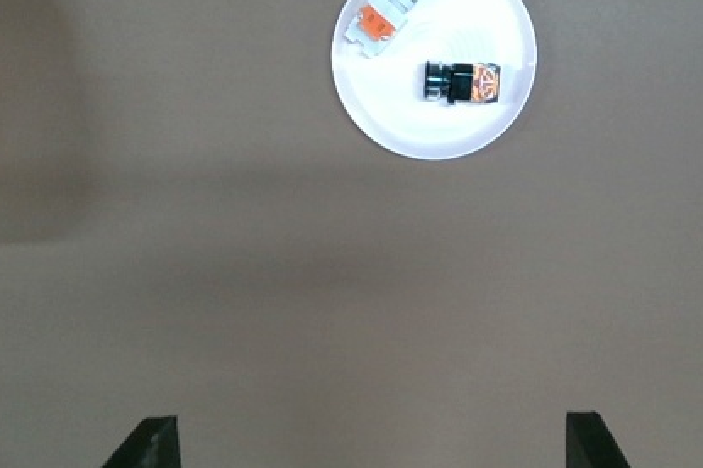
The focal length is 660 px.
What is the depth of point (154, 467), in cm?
13.5
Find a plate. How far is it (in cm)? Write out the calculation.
Position in the image: (470, 19)
Opposite edges: (332, 55), (536, 55)
Apparent size = 536 − 332 = 204 px
True size ≈ 18.4 cm
Depth = focal length × true size / apparent size = 660 × 18.4 / 204 = 59.5 cm
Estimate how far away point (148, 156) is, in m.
0.63
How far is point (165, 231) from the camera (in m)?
0.64
